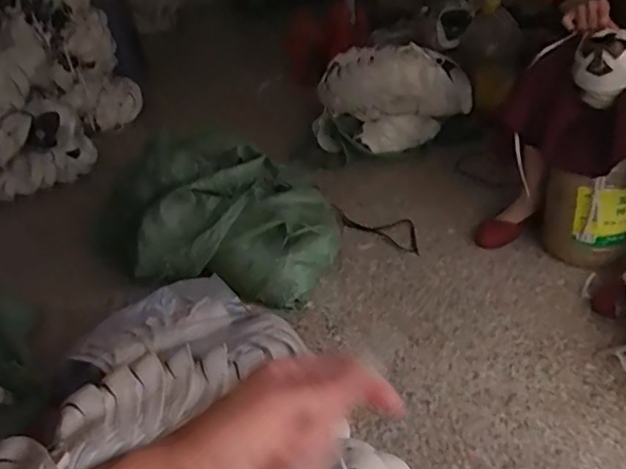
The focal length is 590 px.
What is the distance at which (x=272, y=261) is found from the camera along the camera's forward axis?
1144mm

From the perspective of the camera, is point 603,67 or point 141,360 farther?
point 603,67

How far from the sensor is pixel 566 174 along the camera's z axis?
120.3 cm

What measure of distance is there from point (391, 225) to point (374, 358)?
0.43 meters

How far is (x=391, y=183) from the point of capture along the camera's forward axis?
160.5 cm

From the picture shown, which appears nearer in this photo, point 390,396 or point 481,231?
point 390,396

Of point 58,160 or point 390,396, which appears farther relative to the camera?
point 58,160

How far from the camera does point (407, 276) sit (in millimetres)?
1288

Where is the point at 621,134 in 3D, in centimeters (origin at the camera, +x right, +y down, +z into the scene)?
(58.4, -18.9, 110.9)

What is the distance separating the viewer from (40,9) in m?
1.45

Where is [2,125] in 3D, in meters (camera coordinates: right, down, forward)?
(-0.666, -0.233, 1.259)

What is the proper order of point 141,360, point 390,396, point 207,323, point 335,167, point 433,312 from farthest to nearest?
point 335,167 → point 433,312 → point 207,323 → point 141,360 → point 390,396

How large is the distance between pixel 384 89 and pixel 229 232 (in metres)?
0.78

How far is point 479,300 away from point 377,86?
0.75 metres

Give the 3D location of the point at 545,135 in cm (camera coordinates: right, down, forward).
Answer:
(47.9, -20.3, 120.7)

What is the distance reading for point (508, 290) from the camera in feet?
4.11

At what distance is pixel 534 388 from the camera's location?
1.02 m

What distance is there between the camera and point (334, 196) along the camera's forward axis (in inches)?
60.63

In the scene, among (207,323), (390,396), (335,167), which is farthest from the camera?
(335,167)

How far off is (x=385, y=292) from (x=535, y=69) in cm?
54.4

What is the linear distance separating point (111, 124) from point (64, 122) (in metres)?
0.30

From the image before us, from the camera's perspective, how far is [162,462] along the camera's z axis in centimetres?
31.3

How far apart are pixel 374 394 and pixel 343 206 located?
116.6cm
